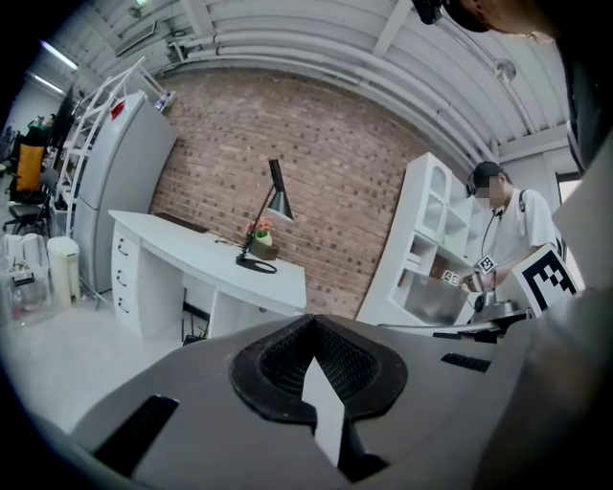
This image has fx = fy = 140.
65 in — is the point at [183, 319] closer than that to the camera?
Yes.

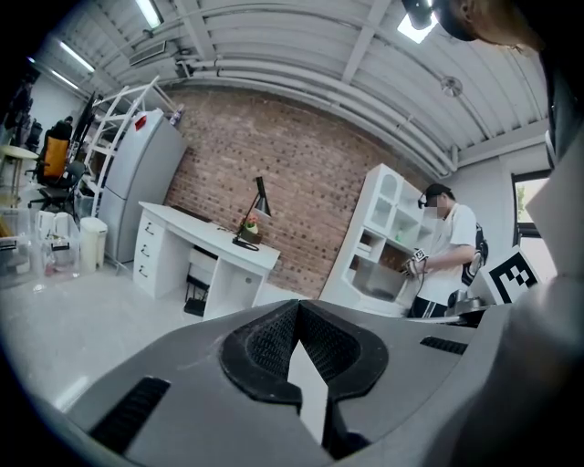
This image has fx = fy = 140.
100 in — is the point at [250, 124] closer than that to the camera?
Yes.

